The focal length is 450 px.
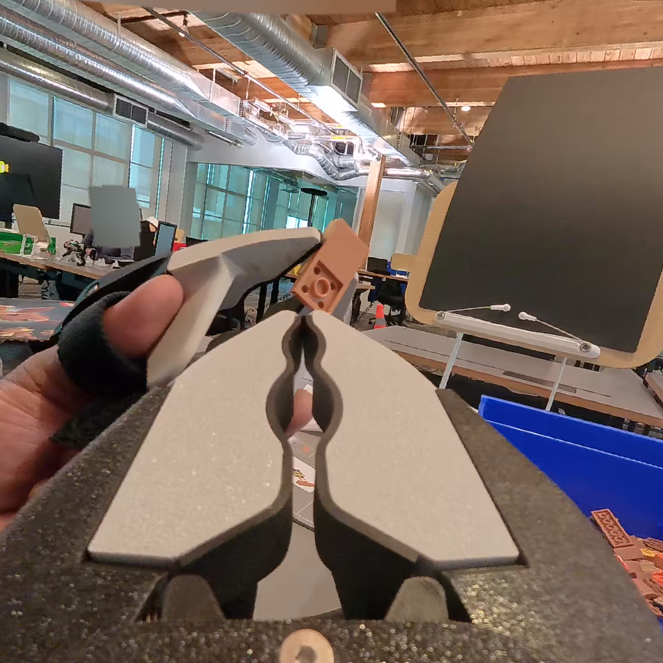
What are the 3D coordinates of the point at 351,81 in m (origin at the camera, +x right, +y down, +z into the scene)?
(0.186, -2.514, 4.714)

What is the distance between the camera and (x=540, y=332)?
621mm

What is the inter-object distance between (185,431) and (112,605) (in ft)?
0.10

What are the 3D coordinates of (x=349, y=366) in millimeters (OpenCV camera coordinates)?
(4, 9, 102)

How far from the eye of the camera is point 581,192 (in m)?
0.65

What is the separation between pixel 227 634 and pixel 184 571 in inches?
0.54

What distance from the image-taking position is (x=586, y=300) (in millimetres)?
604

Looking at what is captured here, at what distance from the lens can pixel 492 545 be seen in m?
0.07

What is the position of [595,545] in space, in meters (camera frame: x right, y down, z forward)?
(0.039, 0.032, 0.068)

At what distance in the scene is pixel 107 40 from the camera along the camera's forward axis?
4.69 metres

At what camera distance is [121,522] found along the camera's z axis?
0.213ft

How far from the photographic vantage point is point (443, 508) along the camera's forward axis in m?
0.07

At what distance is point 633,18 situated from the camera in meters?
3.85

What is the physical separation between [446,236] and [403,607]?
70.6 cm

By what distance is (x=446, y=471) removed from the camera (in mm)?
78

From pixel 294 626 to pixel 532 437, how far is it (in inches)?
18.39
